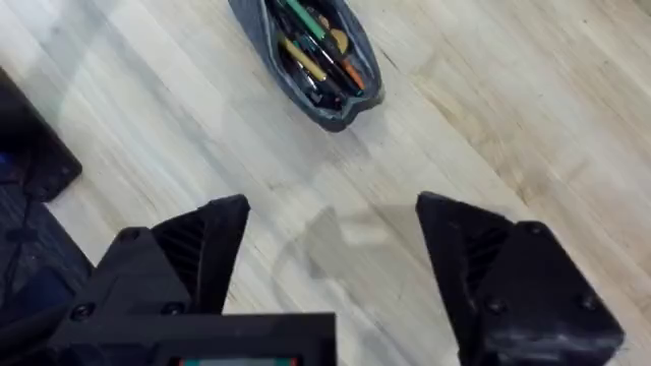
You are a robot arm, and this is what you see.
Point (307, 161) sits 17.8 inches from the camera.
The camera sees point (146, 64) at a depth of 18.6 inches.
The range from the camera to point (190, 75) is 18.4 inches.
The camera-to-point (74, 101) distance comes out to 18.9 inches.
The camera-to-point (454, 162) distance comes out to 17.2 inches.
